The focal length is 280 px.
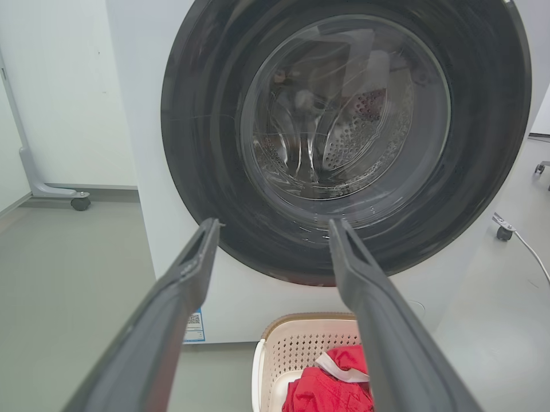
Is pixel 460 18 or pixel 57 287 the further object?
pixel 57 287

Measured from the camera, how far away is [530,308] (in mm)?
804

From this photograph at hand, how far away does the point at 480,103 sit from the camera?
37.6 centimetres

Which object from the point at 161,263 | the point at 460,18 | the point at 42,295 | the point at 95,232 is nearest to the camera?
the point at 460,18

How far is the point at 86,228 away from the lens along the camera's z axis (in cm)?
101.8

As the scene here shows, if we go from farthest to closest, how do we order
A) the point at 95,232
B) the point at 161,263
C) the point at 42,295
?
the point at 95,232, the point at 42,295, the point at 161,263

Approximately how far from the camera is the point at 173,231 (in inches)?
18.11

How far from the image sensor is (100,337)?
2.034 ft

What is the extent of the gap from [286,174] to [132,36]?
0.273 m

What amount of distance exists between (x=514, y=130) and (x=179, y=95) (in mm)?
448

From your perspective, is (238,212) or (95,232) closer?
(238,212)

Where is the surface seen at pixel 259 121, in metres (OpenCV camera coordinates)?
(-0.021, -0.119, 0.400)

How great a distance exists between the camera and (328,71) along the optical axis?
0.388 metres

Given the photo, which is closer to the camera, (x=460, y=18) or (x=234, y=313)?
(x=460, y=18)

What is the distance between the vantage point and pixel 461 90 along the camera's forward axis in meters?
0.376

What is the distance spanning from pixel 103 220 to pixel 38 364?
616mm

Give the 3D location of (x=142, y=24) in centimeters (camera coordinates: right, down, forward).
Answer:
(-15.5, -21.5, 33.2)

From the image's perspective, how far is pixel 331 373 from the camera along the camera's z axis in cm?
50.0

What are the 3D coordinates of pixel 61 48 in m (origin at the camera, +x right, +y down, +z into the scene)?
(-0.758, -0.561, 0.979)

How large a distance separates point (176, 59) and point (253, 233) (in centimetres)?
25.6

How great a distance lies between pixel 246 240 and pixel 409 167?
0.288 metres

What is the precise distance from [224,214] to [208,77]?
0.612ft

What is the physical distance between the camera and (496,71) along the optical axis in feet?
1.149
